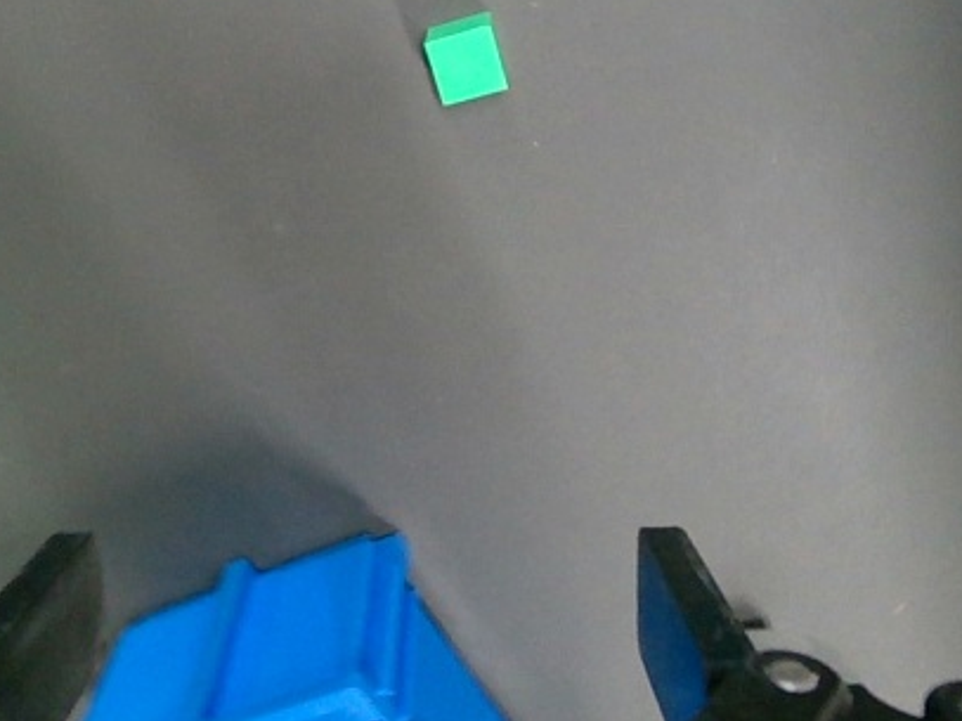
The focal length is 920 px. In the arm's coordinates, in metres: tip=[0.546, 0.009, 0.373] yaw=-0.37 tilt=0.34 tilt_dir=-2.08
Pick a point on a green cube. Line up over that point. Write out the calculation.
Green cube: at (462, 50)
Going straight down, the gripper lands at: (441, 88)
Offset right in the image ≈ 0.011 m
Offset up in the image ≈ 0.020 m
Image right, in the arm's axes = (cos(yaw), sin(yaw)) = (cos(-0.37), sin(-0.37)) = (0.932, -0.362)
Image up, in the arm's axes = (-sin(yaw), cos(yaw)) = (0.362, 0.932)
Move = offset right · image right + offset up · image up = 0.011 · (0.932, -0.362) + 0.020 · (0.362, 0.932) = (0.017, 0.015) m
Goal = tip + move = (0.546, 0.009) + (0.017, 0.015) = (0.563, 0.024) m
Length of the move = √(0.017² + 0.015²) = 0.023 m
Lined up to begin with (within 0.02 m)? 0.023 ≥ 0.02, so no
